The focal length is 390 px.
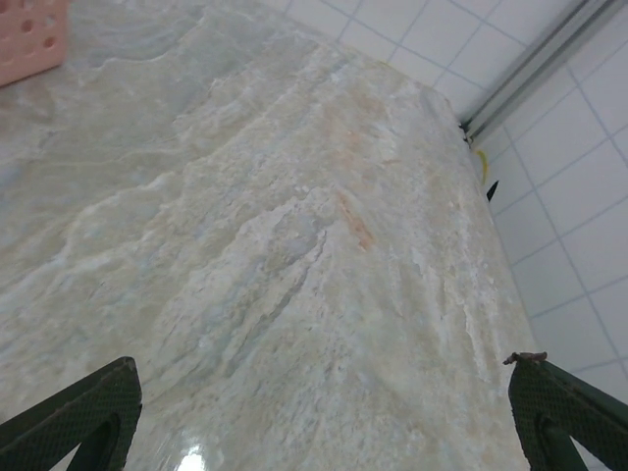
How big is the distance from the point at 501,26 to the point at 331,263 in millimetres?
410

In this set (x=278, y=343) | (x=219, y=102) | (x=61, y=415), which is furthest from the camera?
(x=219, y=102)

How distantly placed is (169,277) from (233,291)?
3.8 cm

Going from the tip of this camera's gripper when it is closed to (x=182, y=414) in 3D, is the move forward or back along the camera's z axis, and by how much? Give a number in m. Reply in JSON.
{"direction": "forward", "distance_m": 0.090}

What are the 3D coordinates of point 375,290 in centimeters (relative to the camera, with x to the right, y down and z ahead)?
(4.2, 4.0, 28.6)

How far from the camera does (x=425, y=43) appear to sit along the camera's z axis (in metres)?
0.497

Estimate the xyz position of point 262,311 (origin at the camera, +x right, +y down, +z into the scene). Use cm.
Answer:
(-3.4, 4.6, 23.5)

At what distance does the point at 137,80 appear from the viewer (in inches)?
11.53

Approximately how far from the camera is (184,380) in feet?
0.638

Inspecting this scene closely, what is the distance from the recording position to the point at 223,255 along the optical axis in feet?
0.801

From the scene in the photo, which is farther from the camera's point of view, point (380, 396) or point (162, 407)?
point (380, 396)

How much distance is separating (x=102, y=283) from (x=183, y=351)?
56 mm

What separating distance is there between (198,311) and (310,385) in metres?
0.077

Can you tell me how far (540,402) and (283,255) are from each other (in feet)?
0.652

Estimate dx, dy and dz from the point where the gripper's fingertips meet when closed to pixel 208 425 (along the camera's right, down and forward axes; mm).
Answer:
(-56, 58, 93)

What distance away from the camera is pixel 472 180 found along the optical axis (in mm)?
452

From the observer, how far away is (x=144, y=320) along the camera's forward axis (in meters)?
0.201

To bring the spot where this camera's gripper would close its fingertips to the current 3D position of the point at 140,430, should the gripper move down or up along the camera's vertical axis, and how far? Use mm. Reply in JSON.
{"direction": "down", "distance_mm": 54}

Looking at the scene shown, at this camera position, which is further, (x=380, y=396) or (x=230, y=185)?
(x=230, y=185)

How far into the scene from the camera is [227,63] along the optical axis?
1.173 ft

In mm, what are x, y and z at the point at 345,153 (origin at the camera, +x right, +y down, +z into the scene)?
(26, -78, 365)

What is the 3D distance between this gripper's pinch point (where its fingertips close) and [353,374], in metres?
0.155

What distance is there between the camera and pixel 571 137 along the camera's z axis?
1.457 feet

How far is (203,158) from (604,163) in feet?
1.326

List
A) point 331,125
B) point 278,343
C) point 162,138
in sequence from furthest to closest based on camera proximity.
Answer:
point 331,125 > point 162,138 > point 278,343

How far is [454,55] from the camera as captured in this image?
1.673ft

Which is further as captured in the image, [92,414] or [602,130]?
[602,130]
